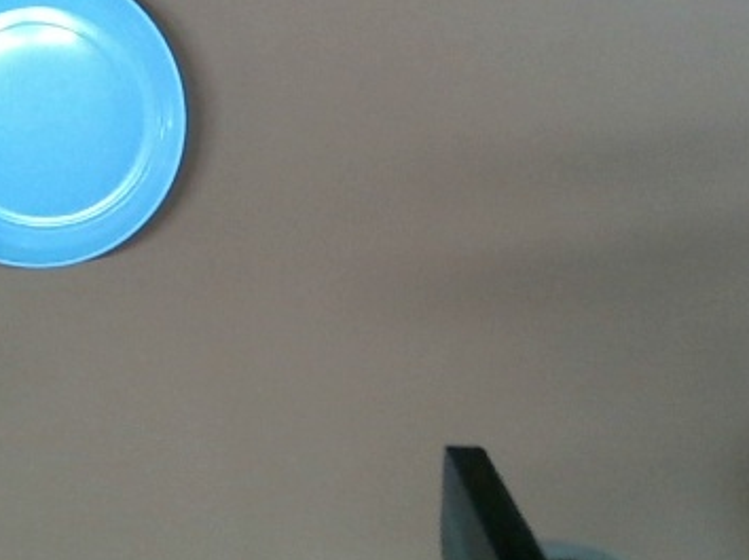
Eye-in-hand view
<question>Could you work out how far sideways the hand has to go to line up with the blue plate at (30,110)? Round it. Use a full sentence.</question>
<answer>The left/right gap between the gripper fingers and the blue plate at (30,110) measures 0.14 m left.</answer>
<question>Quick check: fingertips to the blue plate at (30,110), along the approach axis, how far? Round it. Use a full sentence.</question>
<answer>Projected onto the approach axis, the distance from the fingertips to the blue plate at (30,110) comes to 0.38 m.</answer>
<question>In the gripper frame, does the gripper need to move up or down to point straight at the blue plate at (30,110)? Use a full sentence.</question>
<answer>In the tool frame, the vertical direction toward the blue plate at (30,110) is up.</answer>
